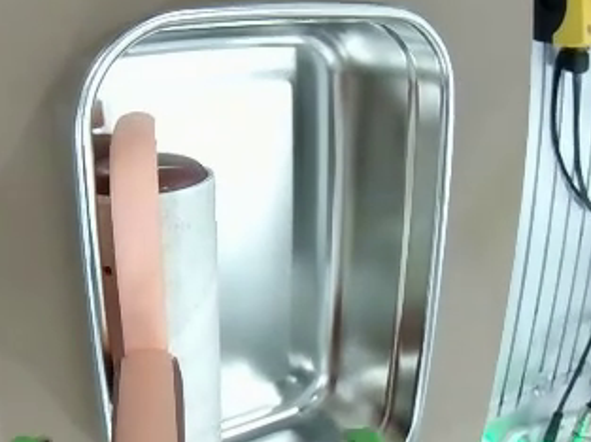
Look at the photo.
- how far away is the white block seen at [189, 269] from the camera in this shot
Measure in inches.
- 7.8 in
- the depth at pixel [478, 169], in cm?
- 32.6 cm
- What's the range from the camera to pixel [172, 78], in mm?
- 226 mm
